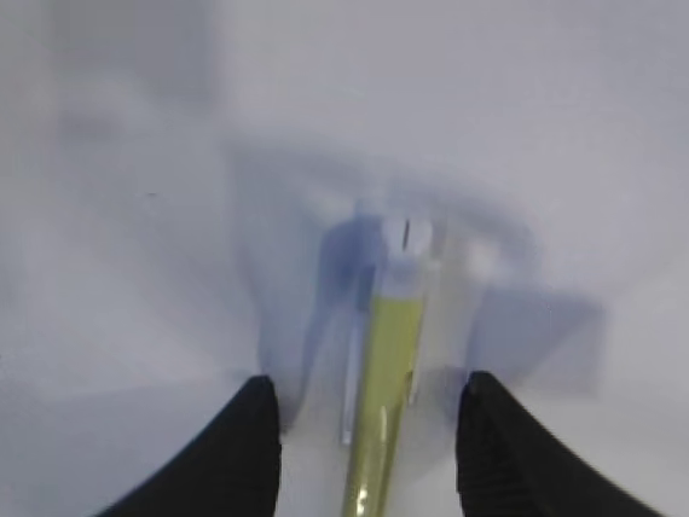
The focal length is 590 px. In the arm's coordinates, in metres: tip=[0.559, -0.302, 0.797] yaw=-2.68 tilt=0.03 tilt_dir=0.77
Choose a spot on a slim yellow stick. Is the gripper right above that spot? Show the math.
Slim yellow stick: pixel (386, 423)
Going straight down, the gripper lands at: (364, 391)
Error right in the picture ≈ 0.004 m
Error up in the picture ≈ -0.002 m
Picture right, in the arm's axes = (cos(yaw), sin(yaw)) = (cos(-2.68), sin(-2.68)) = (-0.895, -0.445)
Picture up, in the arm's axes = (-sin(yaw), cos(yaw)) = (0.445, -0.895)
Move = error right * picture right + error up * picture up = 0.004 * (-0.895, -0.445) + (-0.002) * (0.445, -0.895) = (-0.004, 0.000) m
Goal = tip + move = (0.559, -0.302) + (-0.004, 0.000) = (0.555, -0.302) m
Length of the move = sqrt((-0.004)^2 + 0.000^2) = 0.004 m
Lined up (within 0.02 m)? 0.004 < 0.02, so yes
